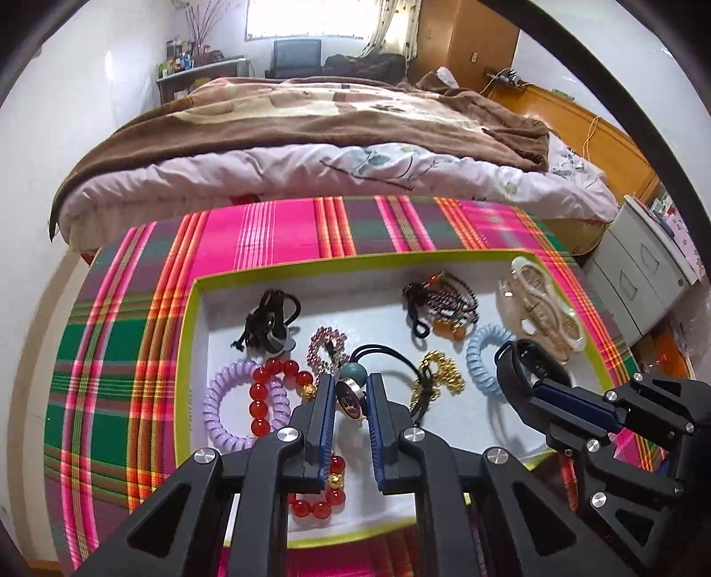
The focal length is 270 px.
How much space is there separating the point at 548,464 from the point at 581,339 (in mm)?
96

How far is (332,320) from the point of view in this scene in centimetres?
18.1

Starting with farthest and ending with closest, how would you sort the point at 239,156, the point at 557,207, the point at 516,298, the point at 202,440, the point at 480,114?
the point at 480,114 > the point at 557,207 > the point at 239,156 > the point at 516,298 > the point at 202,440

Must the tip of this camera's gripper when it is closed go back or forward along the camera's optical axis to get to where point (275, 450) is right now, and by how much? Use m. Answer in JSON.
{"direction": "back", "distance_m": 0.059}

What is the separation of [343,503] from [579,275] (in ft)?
1.180

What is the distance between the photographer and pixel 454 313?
0.186 m

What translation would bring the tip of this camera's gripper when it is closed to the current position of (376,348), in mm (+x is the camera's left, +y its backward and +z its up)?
(-15, -29, 12)

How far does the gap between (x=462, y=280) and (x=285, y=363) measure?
0.149 metres

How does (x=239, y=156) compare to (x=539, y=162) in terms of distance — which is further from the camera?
(x=539, y=162)

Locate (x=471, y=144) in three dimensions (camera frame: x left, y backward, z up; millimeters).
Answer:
(-379, -691, 526)

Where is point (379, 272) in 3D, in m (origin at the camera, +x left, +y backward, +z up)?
(-0.019, -0.186, 0.026)

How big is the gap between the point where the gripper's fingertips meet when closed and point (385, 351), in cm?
3.8

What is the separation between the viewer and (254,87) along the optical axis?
2.664ft

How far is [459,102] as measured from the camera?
1.140m

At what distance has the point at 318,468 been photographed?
0.070 metres

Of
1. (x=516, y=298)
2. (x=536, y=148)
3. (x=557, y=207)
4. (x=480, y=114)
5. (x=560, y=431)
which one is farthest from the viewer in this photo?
(x=480, y=114)

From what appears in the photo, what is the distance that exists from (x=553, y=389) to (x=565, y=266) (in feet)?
0.800

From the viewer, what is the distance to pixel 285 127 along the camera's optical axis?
0.545 meters

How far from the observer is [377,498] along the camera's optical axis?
0.118m

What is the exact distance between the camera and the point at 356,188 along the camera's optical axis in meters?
0.493

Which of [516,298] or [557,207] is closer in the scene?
[516,298]

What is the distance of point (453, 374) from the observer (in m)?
0.163

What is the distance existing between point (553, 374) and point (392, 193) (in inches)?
18.27

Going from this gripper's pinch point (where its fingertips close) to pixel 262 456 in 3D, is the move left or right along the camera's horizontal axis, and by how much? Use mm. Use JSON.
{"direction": "left", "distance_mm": 26}

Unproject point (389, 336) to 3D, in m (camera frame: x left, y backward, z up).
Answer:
(-0.025, -0.178, -0.017)

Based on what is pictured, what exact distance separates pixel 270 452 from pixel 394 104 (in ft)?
4.056

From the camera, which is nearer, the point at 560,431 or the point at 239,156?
the point at 560,431
